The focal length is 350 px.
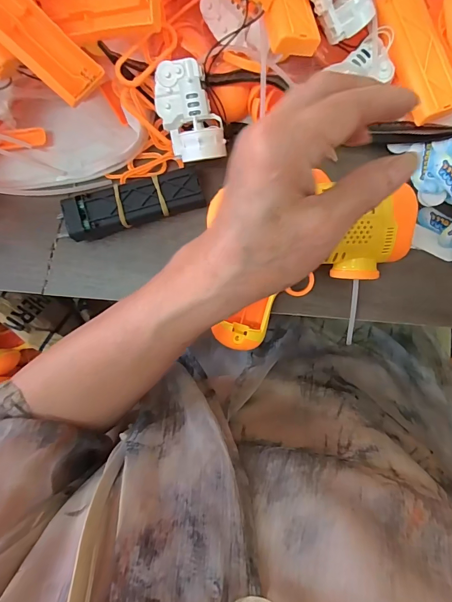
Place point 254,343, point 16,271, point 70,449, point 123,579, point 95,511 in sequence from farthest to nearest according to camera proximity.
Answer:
point 16,271, point 254,343, point 70,449, point 95,511, point 123,579

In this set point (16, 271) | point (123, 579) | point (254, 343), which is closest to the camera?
point (123, 579)

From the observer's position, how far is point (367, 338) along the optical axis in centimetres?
40.0

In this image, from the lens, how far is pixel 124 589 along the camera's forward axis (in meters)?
0.146

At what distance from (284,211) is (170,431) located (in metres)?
0.162

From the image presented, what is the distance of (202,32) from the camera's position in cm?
27.3

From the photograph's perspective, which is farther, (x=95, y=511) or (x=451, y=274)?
(x=451, y=274)

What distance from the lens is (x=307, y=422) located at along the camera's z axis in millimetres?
262

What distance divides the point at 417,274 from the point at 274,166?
0.205 m

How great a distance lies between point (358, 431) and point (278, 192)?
0.190 metres

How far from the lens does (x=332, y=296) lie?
0.949ft

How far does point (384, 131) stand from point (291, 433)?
251 millimetres

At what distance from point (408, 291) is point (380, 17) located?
0.207 m

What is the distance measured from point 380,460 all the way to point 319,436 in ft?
0.135

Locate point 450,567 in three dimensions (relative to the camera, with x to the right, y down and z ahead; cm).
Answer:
(10.5, 12.4, 16.1)

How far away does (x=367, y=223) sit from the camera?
23.0cm

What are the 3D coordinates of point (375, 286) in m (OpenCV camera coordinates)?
(0.124, -0.012, 0.286)

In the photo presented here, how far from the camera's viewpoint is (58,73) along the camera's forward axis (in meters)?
0.245

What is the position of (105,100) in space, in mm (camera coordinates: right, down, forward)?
(-100, -168, 298)

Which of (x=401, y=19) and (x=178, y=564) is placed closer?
(x=178, y=564)

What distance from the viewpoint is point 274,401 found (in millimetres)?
280

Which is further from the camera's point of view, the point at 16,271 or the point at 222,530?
the point at 16,271

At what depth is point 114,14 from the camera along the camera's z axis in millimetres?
256
